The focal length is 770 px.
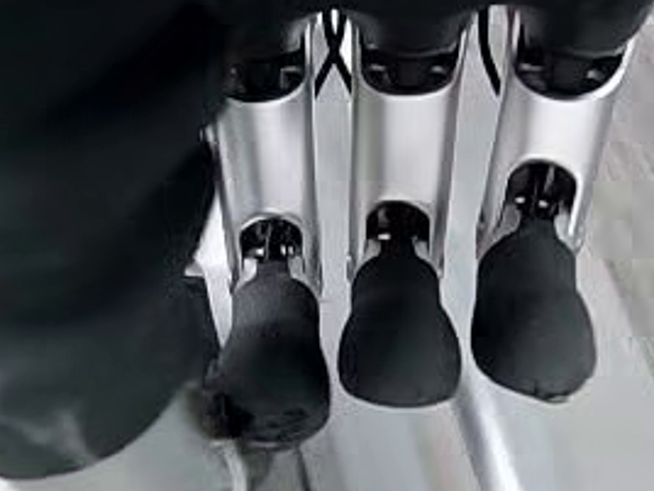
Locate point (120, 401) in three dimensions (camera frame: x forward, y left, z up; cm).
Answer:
(8.7, 2.4, -1.8)

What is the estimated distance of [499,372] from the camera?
0.398ft

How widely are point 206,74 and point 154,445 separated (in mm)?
55

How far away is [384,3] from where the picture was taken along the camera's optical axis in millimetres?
89

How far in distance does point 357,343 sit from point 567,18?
0.181 feet

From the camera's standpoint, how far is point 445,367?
0.126m

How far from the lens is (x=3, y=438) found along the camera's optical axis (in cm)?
8.0

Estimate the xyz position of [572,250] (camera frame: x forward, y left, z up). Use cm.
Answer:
(13.6, -4.4, -0.1)

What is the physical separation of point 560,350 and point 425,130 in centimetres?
4.5

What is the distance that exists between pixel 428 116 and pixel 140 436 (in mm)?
74

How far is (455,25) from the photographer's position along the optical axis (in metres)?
0.118

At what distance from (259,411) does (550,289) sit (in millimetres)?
51

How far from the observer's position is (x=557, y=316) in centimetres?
12.1

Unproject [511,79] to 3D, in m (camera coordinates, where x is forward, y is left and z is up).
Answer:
(0.131, -0.031, 0.027)

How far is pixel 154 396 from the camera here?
92 millimetres

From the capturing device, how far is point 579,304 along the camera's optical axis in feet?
0.412

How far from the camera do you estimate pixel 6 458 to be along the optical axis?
0.084 m
